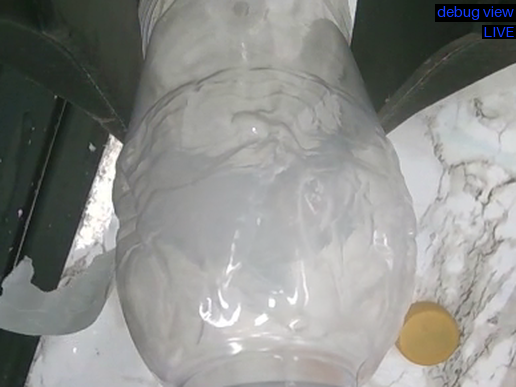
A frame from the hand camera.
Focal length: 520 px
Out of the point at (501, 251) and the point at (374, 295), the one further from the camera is the point at (501, 251).
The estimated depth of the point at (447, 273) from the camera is 338 millimetres.
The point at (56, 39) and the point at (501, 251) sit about 326 millimetres from each other.
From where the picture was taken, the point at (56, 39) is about 69 millimetres away.
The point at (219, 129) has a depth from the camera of 83 millimetres.
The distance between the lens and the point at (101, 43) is 87 millimetres.
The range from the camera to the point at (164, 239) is 77 millimetres.
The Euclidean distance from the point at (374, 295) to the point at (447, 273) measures 283 millimetres.
